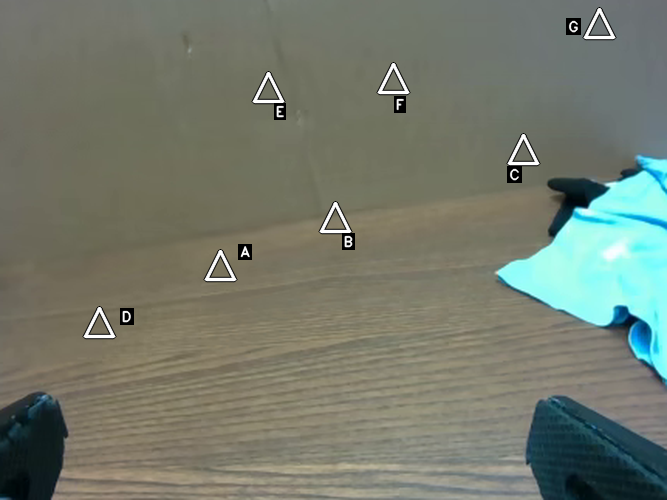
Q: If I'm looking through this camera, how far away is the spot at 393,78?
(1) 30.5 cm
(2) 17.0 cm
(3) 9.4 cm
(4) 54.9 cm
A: 4
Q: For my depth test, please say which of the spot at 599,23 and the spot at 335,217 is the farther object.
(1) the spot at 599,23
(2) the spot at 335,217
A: 2
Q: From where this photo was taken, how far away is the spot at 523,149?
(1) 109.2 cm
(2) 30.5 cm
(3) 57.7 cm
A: 3
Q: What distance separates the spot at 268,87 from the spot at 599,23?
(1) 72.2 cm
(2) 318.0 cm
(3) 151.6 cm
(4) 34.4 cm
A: 4
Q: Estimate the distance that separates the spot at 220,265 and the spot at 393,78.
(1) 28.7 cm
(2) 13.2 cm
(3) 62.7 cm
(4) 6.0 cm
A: 1
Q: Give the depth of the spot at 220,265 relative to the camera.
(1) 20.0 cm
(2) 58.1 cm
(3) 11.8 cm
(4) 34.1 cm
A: 2
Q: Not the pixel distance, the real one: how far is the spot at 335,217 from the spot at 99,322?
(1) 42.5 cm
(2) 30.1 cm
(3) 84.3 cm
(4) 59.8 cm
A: 2
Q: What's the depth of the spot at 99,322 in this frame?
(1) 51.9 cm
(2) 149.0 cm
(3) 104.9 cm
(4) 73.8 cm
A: 1
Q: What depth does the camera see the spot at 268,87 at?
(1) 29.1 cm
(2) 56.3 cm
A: 2
